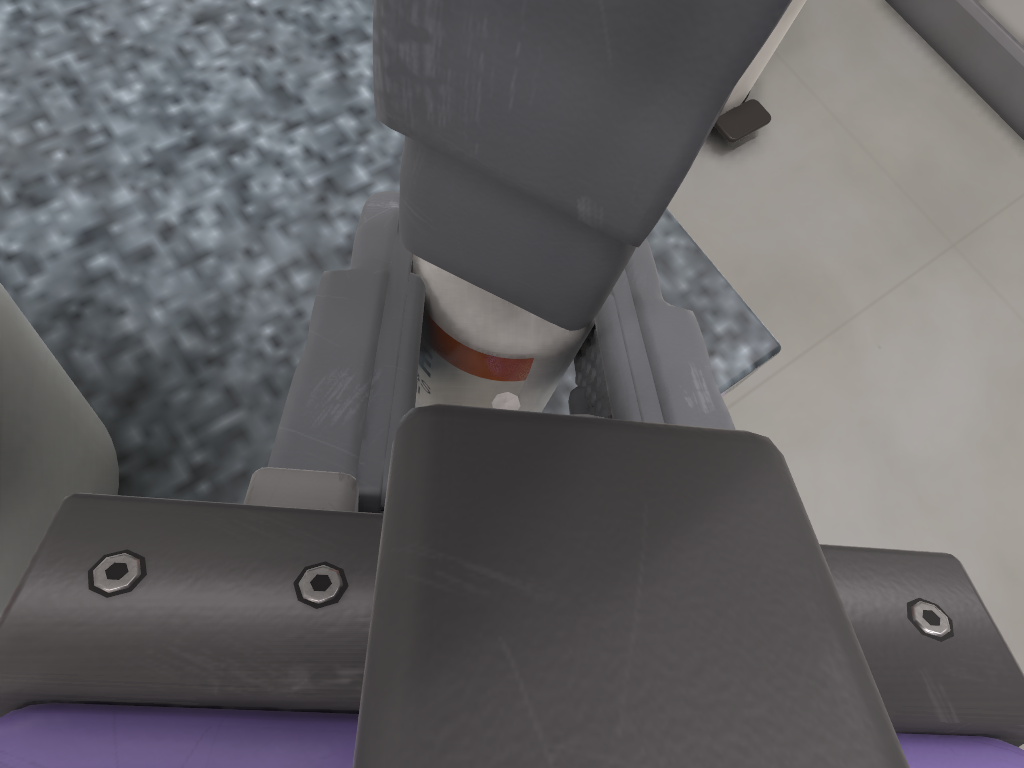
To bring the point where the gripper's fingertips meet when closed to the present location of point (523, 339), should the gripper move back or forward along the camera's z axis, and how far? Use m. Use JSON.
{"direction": "back", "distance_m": 0.033}

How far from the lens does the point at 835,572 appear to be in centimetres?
7.8

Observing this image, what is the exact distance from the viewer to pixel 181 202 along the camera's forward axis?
0.19 metres

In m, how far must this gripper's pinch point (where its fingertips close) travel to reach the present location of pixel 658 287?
0.04

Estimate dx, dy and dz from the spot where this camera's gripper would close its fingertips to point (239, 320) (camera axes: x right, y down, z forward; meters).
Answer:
(-0.065, 0.010, 0.027)

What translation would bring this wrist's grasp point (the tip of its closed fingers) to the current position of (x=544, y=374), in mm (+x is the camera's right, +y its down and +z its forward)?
(9, 24, -19)

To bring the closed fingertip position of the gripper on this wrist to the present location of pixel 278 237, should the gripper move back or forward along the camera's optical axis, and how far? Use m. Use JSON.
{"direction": "forward", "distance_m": 0.037}

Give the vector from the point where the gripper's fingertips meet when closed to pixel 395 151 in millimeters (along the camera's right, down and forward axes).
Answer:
(-30, -40, 52)

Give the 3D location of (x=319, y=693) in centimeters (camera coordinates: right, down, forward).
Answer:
(-1.6, 2.5, 6.0)

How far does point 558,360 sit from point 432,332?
2.3 centimetres

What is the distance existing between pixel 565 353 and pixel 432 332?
24 millimetres

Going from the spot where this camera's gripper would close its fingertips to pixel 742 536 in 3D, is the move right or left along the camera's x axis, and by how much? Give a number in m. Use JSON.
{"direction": "right", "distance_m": 0.019}

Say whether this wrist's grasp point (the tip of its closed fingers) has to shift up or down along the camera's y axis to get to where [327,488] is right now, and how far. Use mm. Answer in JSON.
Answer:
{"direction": "down", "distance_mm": 38}

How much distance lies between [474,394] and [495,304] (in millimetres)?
28

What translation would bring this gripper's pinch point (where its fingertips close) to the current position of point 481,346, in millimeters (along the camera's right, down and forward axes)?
(-3, 19, -31)

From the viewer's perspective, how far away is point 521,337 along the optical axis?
12.3 cm

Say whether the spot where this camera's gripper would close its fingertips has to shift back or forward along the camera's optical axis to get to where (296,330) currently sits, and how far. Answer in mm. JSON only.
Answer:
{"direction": "forward", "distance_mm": 28}

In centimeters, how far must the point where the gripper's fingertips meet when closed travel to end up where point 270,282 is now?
6.7

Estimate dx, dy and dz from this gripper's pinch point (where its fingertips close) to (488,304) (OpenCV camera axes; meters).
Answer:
(-0.001, 0.013, -0.037)

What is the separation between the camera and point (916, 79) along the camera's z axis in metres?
1.32
